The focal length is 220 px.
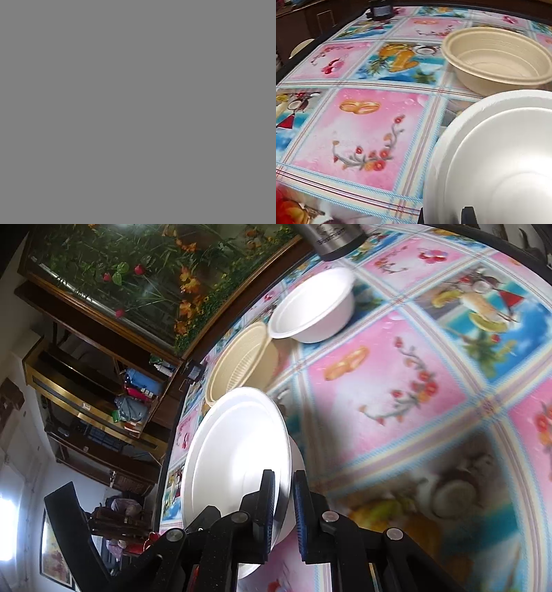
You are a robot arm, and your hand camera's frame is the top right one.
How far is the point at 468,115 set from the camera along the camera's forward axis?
13.3 centimetres

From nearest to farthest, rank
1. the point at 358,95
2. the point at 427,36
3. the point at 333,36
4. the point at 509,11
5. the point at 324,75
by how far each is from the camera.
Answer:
the point at 358,95
the point at 324,75
the point at 427,36
the point at 333,36
the point at 509,11

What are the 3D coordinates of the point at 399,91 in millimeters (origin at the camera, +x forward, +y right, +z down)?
(270, -19, -26)

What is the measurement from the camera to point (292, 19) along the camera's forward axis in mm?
1237

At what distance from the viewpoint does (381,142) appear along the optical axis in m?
0.210

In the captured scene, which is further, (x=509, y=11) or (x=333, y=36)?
(x=509, y=11)

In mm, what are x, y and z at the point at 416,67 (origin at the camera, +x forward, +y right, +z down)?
(308, 3, -63)

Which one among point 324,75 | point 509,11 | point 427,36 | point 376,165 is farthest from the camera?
point 509,11

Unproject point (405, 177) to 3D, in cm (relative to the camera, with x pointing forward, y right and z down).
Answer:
(17.9, -0.8, 5.5)

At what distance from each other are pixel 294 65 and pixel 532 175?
43.9 cm

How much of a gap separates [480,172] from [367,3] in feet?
4.530

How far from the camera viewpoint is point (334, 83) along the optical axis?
30.3 centimetres

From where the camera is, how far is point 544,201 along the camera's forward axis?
130 millimetres

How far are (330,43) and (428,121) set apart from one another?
0.330m

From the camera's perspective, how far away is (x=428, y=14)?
51.5 centimetres

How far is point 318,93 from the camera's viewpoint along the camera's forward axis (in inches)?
11.46

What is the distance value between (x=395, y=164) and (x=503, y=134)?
0.319 ft

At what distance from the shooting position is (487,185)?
0.451ft

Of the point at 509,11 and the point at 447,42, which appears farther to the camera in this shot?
the point at 509,11

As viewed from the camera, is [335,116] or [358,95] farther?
[358,95]

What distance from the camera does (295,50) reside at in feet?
3.145

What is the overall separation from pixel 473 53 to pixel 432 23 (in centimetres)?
19.4

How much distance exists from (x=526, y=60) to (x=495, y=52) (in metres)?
0.048
